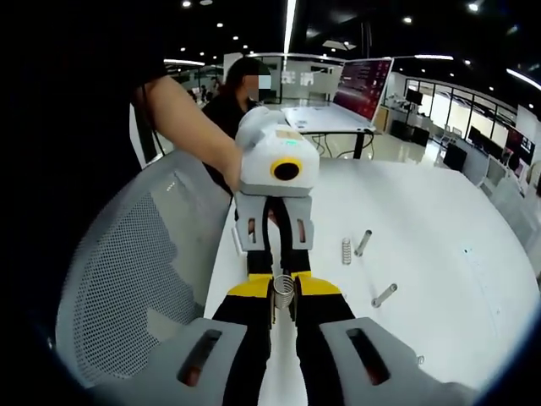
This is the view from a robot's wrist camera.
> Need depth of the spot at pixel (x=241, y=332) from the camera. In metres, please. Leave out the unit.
0.052
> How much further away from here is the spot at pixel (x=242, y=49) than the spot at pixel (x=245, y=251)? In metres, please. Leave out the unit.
3.780
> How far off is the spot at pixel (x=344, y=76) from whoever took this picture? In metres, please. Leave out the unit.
0.595
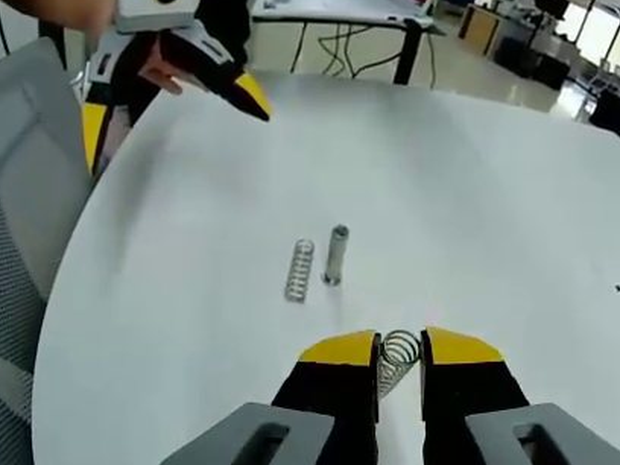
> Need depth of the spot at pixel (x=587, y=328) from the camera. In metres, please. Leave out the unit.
0.218
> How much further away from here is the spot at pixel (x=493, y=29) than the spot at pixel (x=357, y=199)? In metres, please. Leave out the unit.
3.133
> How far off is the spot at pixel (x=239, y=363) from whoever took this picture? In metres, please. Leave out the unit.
0.203
